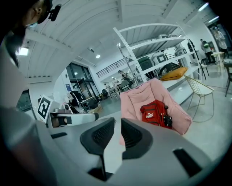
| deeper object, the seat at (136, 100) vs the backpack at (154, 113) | the seat |
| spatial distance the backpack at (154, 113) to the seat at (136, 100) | 32 centimetres |
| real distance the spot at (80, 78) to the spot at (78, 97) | 272 centimetres |
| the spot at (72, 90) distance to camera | 270 centimetres |
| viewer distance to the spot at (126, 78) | 362 centimetres |
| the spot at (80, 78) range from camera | 455 centimetres |
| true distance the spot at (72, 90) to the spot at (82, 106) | 110 centimetres |
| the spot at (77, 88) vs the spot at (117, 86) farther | the spot at (77, 88) |
